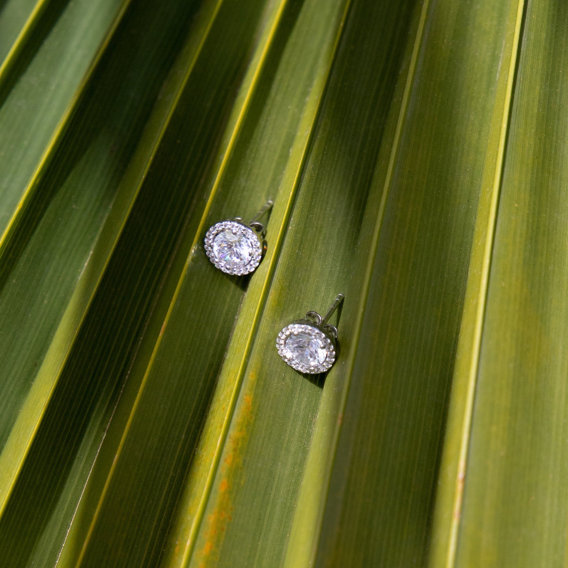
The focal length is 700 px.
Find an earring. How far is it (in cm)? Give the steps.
Location: (310, 342)
Edges: (291, 366), (344, 296)
Size in the image = √((344 - 291)² + (366 - 296)²) = 88 px
Actual size ≈ 1.1 cm
Depth = focal length × actual size / size in the image = 700 × 1.1 / 88 = 8.8 cm
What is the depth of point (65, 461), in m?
0.092
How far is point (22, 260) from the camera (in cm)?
10.1
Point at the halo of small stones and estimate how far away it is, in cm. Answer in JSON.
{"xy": [237, 232], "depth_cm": 9.4}
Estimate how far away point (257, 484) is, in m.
0.085
